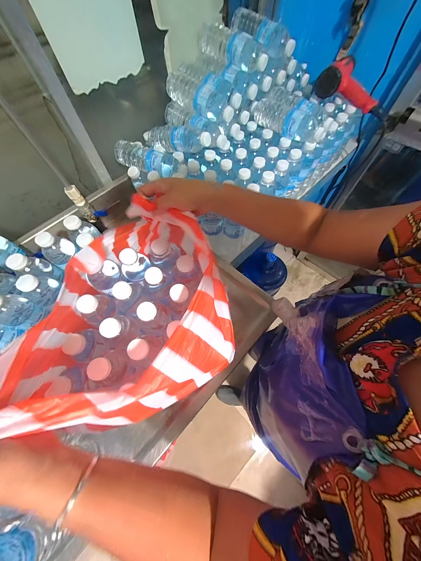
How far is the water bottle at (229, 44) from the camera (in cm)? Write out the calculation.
Edges: (200, 32), (268, 61)
True size ≈ 19.9 cm
Apparent size = √((268 - 200)² + (61 - 32)²) = 74 px
Focal length ≈ 200 px
Depth = focal length · true size / apparent size = 200 · 19.9 / 74 = 53.8 cm
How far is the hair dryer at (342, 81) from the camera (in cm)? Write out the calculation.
Edges: (336, 61), (366, 114)
True size ≈ 18.8 cm
Apparent size = √((366 - 336)² + (114 - 61)²) = 61 px
Depth = focal length · true size / apparent size = 200 · 18.8 / 61 = 61.6 cm
